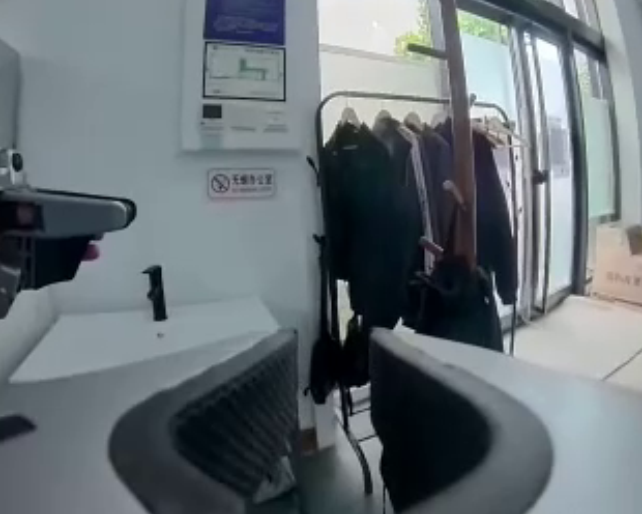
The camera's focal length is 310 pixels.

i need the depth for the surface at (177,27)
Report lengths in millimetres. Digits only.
844

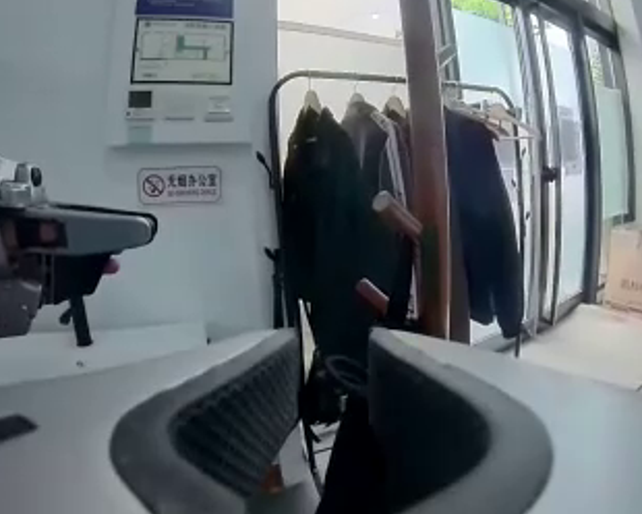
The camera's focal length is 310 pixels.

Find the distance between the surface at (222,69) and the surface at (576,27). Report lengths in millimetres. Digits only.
2869

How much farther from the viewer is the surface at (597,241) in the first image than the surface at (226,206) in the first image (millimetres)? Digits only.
1184

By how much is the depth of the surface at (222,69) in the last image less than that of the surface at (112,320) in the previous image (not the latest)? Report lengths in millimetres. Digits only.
168

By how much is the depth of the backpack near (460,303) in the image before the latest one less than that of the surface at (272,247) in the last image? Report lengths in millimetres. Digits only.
476

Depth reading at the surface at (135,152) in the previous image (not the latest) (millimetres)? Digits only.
923

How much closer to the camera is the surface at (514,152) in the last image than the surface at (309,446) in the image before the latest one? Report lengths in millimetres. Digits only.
224

